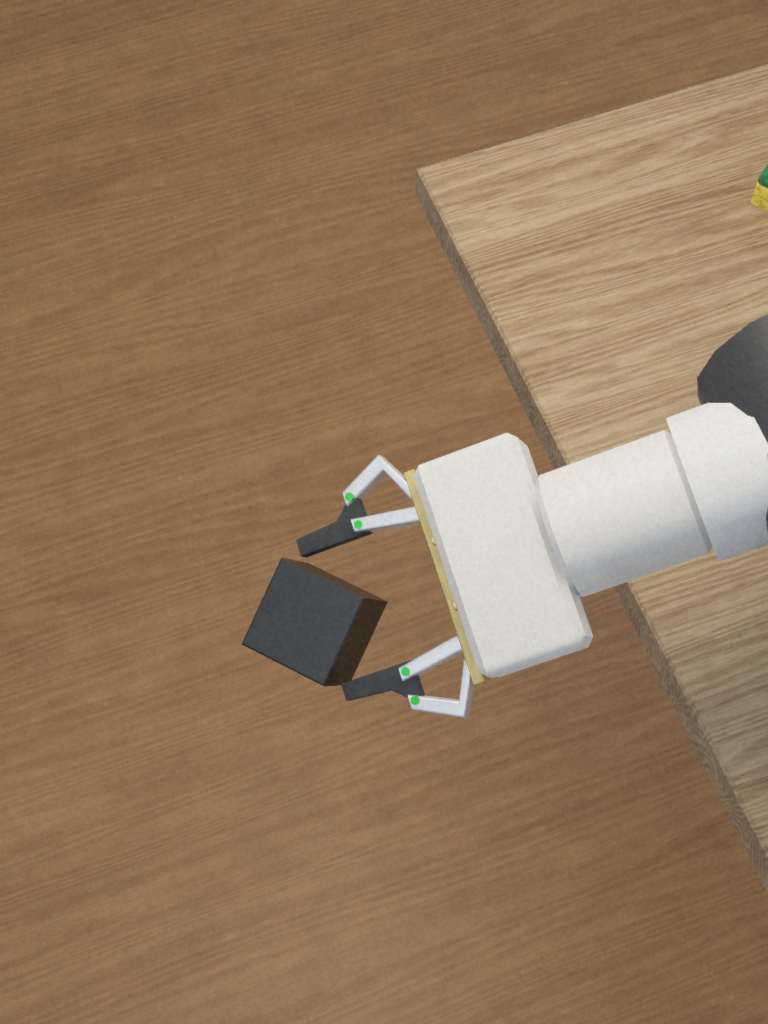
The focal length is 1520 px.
Input: Pick the nearer of the surface at [341, 504] and the block at [314, 623].
Output: The block at [314, 623]
Input: Could you tell me how far apart the surface at [341, 504] and the block at [314, 623] really are? Measure in metres. A rough figure will do.
Output: 1.1m
Input: Check which of the surface at [550, 7] and the surface at [274, 650] is farther from the camera.
Output: The surface at [550, 7]
